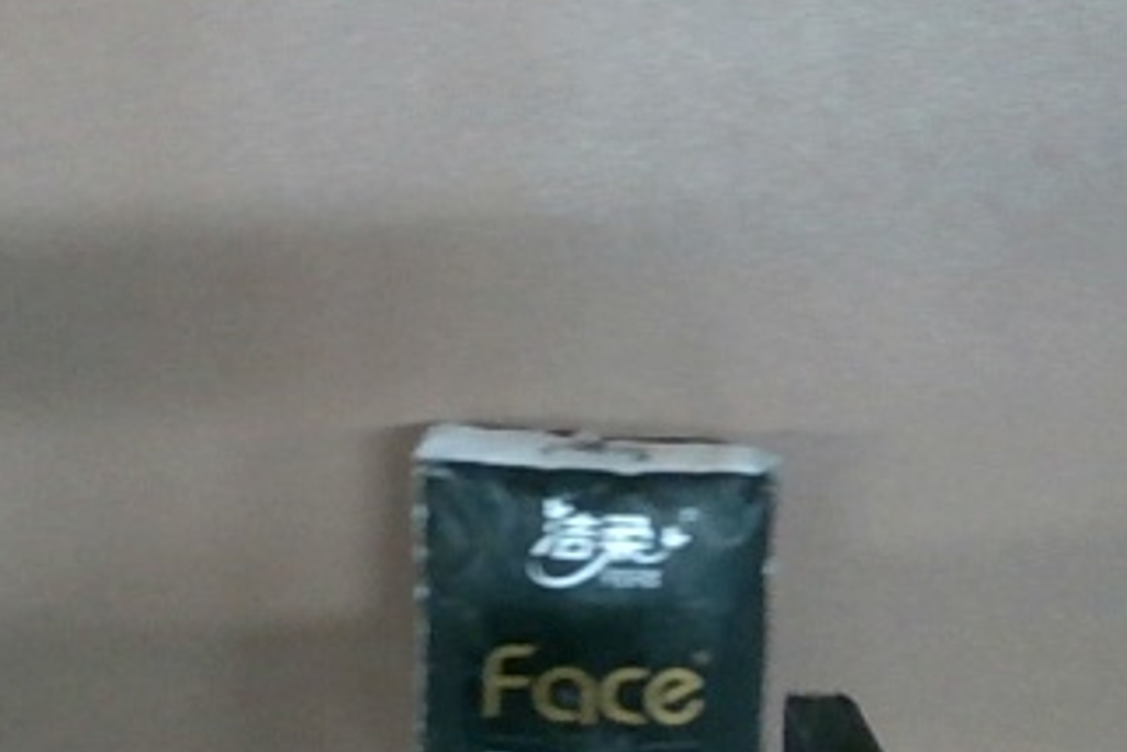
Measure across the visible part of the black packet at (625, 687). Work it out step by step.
Actual size ~ 4.9 cm
Endpoints: (423, 677), (762, 694)
Size in the image = sqrt((762 - 423)**2 + (694 - 677)**2) = 339 px
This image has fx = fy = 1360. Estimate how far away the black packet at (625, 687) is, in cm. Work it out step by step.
Distance = focal length * actual size / size in the image = 1360 * 4.9 / 339 = 19.7 cm
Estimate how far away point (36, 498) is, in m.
0.217
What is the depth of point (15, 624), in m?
0.218
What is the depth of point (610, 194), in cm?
21.5
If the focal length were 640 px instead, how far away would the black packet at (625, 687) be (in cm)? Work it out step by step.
Distance = focal length * actual size / size in the image = 640 * 4.9 / 339 = 9.3 cm
